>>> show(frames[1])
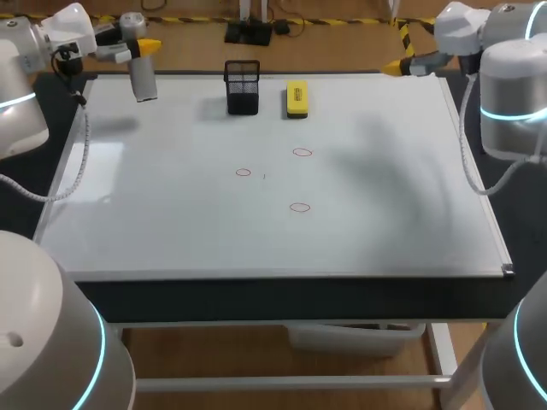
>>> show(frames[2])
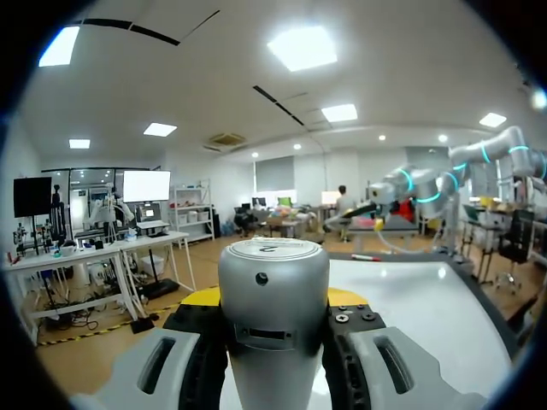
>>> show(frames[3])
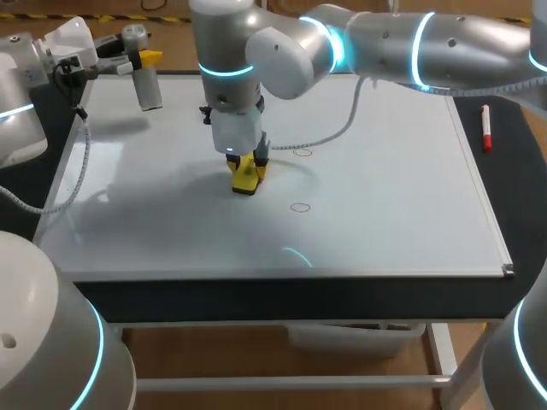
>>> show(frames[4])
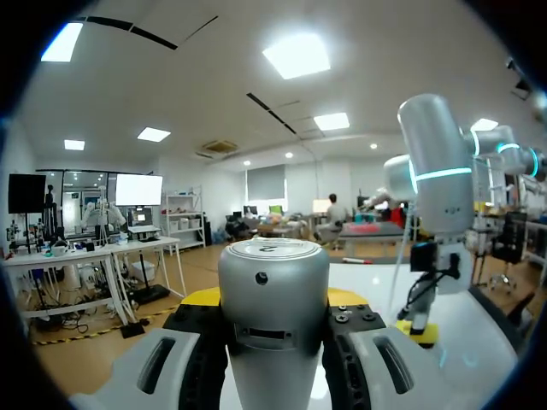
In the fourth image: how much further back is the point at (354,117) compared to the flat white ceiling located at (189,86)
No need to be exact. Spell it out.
One hundred twelve centimetres.
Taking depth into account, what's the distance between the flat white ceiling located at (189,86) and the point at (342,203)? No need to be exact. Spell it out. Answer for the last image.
Four hundred fifty-seven centimetres.
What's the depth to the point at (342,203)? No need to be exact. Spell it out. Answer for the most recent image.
Four hundred eighty-nine centimetres.
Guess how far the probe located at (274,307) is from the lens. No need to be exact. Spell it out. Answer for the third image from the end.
Seven centimetres.
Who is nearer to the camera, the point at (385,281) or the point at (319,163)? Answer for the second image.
The point at (385,281).
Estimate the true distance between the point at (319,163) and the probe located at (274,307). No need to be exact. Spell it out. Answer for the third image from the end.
Five hundred thirty-seven centimetres.
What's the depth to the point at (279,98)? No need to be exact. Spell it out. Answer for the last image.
Two hundred thirty-one centimetres.
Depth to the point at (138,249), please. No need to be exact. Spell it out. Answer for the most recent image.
One hundred twenty-six centimetres.
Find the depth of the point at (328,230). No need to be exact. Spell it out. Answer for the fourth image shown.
Three hundred ninety-two centimetres.
